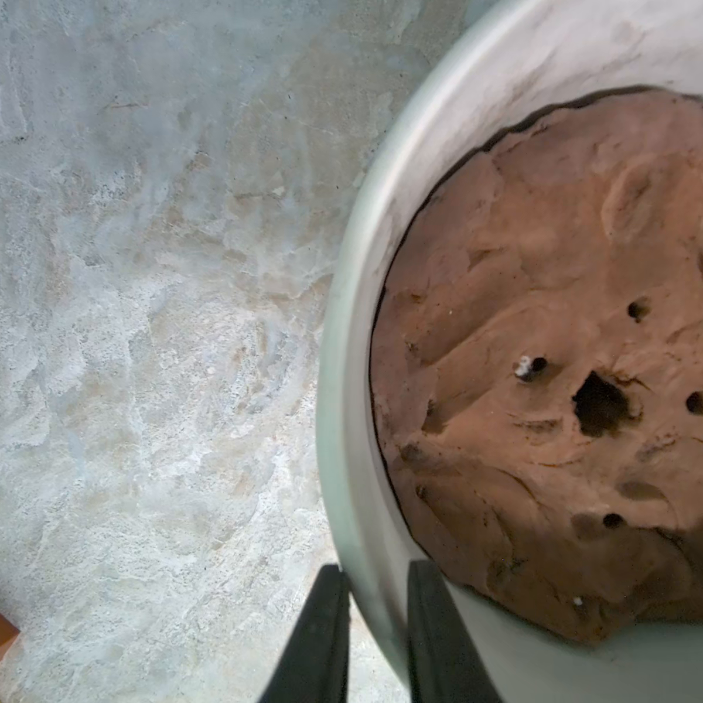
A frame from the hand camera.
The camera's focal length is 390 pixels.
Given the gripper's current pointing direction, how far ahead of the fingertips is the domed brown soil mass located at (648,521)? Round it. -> about 0.04 m
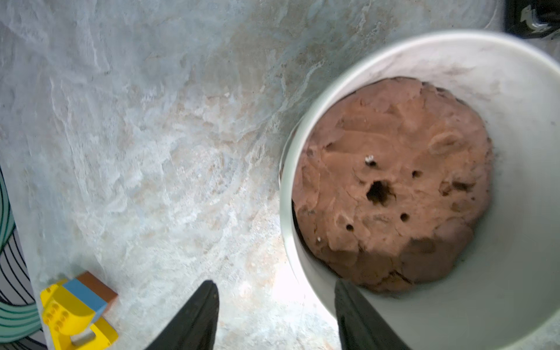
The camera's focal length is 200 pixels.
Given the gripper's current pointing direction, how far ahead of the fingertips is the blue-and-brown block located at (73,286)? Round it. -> about 0.13 m
